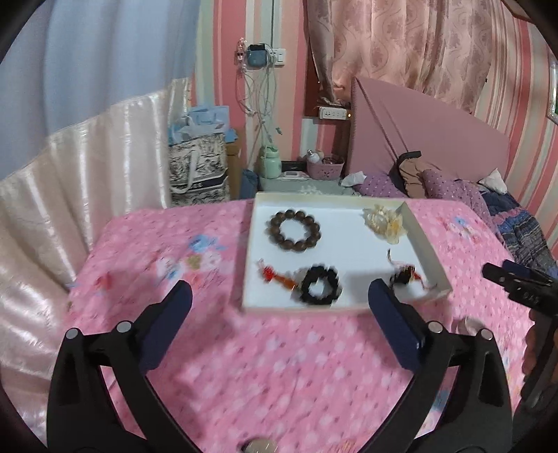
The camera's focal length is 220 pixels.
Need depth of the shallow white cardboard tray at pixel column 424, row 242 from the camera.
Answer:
About 34.3 centimeters.
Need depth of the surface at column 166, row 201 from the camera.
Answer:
About 54.2 centimeters.
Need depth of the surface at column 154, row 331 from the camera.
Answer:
About 6.7 centimeters.
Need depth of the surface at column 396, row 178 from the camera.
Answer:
About 104.5 centimeters.
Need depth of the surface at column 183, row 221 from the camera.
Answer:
About 39.0 centimeters.
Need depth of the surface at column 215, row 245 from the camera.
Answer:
About 34.6 centimeters.
